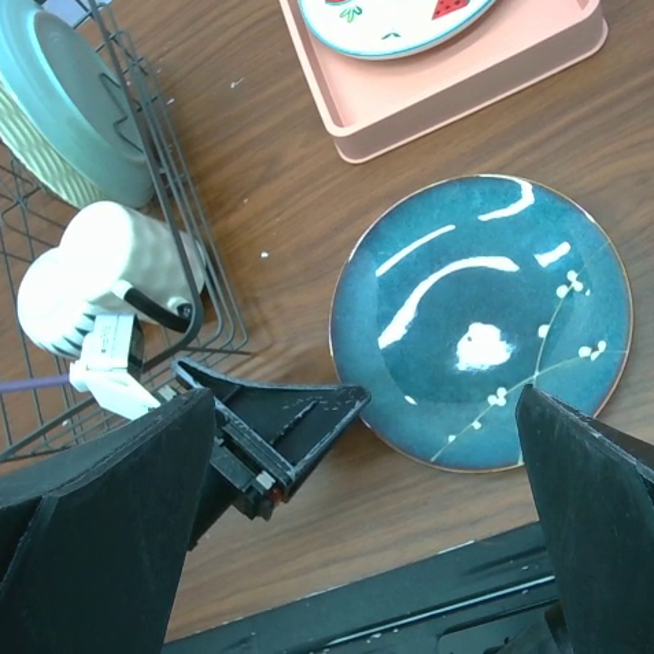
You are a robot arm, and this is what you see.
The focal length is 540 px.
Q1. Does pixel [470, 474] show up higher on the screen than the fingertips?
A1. No.

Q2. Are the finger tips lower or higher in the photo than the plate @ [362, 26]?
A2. The finger tips are lower in the photo.

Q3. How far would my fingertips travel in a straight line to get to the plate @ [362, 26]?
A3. Around 16.6 inches, I'd say.

